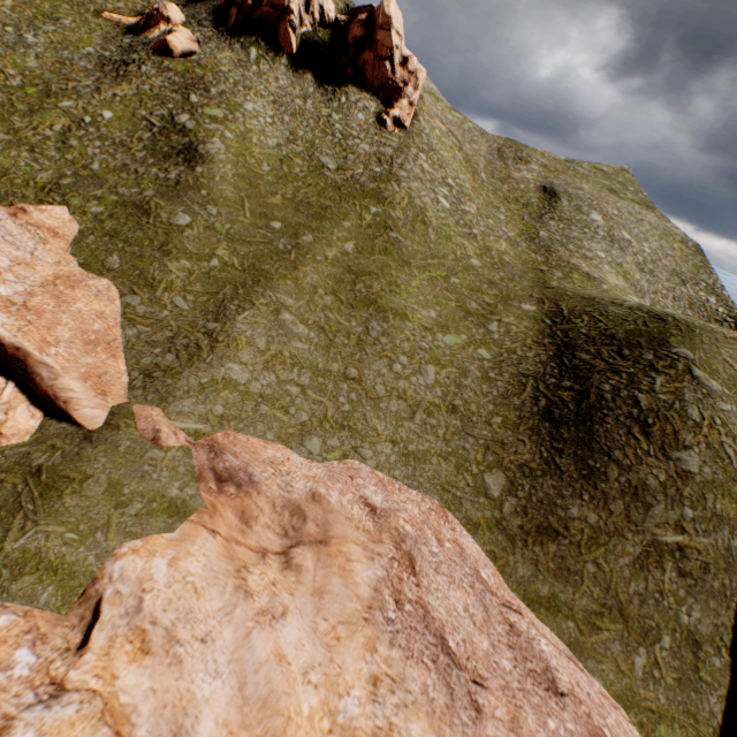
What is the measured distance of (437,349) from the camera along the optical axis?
25094 millimetres

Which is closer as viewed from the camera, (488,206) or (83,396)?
(83,396)

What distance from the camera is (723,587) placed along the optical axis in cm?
1884

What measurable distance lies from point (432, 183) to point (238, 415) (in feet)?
103

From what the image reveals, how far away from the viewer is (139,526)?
14836 millimetres

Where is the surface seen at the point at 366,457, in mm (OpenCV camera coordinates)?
(-92, 4768, 19688)

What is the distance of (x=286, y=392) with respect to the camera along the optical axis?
2034cm

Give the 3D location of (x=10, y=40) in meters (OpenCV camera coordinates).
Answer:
(-32.63, -29.89, 33.62)

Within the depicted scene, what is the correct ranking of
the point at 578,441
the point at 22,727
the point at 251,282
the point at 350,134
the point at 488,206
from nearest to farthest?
the point at 22,727 → the point at 578,441 → the point at 251,282 → the point at 350,134 → the point at 488,206

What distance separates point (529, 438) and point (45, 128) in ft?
139

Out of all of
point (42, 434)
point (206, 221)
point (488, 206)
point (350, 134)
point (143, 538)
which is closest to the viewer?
point (143, 538)

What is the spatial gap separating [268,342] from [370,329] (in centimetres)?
664

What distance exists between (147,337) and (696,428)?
31.4 meters

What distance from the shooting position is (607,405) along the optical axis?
22.0 m

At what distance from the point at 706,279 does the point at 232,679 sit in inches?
2556

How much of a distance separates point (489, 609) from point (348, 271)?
2195 centimetres

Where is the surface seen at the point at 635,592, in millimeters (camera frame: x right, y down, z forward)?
(13158, 11055, 18188)

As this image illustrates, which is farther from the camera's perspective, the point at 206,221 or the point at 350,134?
the point at 350,134

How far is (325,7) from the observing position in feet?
131

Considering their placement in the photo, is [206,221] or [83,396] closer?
[83,396]

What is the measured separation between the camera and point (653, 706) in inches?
647

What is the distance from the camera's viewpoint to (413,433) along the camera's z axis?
839 inches

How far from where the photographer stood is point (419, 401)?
22547 millimetres
